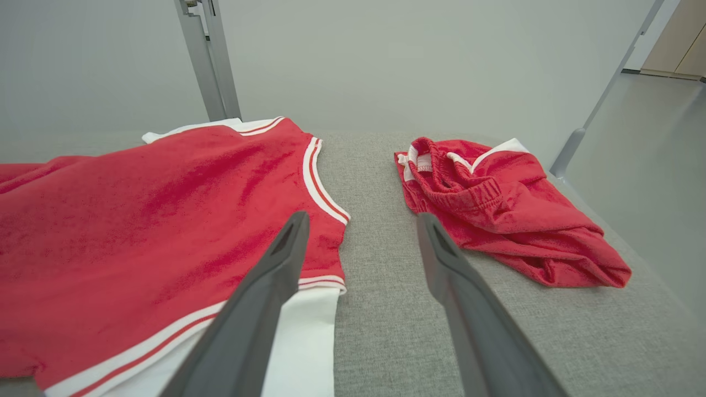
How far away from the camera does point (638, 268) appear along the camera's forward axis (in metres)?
0.23

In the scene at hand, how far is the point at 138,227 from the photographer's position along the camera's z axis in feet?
0.67

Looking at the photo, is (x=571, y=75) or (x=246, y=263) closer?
(x=246, y=263)

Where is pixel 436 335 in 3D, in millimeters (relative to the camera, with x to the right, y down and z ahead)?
(54, 88, 171)

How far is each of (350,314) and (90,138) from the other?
40.3cm

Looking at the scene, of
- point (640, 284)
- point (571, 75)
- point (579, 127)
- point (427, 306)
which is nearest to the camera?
point (427, 306)

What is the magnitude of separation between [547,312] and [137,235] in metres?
0.31

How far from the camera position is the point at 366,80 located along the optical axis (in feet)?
2.04

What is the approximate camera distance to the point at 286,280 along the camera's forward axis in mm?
83

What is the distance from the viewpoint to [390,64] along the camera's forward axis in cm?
60.7

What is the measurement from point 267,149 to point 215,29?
0.42 meters

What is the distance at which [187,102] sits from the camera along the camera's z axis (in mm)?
611

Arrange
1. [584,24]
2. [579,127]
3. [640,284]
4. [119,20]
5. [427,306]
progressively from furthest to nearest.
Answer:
[579,127]
[584,24]
[119,20]
[640,284]
[427,306]

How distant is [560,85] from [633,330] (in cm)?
69.8

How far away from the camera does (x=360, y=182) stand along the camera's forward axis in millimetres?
283

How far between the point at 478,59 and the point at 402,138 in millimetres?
395

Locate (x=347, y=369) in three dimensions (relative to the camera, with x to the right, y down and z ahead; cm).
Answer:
(-0.2, 9.8, 15.3)

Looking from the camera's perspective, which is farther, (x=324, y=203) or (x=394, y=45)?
(x=394, y=45)

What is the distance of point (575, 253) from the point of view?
7.96 inches

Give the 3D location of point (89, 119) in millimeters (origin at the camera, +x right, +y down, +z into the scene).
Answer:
(-609, -178, 609)

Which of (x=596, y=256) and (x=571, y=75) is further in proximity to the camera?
(x=571, y=75)

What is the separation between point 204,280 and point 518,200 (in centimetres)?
24.4

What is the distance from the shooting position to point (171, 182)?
0.23 meters
